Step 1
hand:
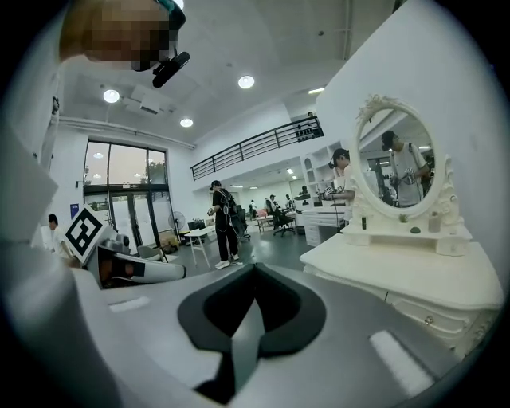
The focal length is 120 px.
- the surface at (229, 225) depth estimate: 2.37 m
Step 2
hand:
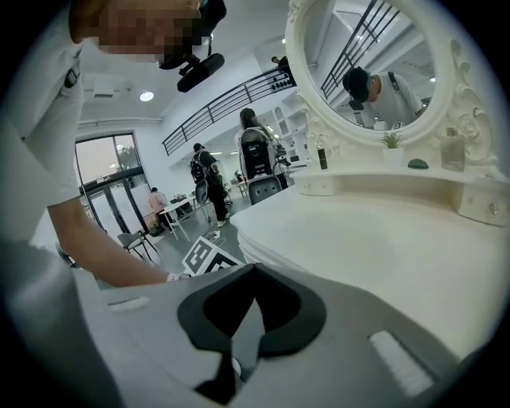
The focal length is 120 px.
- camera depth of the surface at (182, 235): 2.58 m
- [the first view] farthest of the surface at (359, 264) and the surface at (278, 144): the surface at (278, 144)
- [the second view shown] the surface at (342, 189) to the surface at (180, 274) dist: 1.93 m
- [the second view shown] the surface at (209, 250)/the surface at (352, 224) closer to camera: the surface at (209, 250)
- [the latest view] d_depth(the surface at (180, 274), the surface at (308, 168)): 0.85 m
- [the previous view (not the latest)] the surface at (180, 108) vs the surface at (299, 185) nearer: the surface at (180, 108)
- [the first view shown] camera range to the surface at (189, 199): 5.20 m
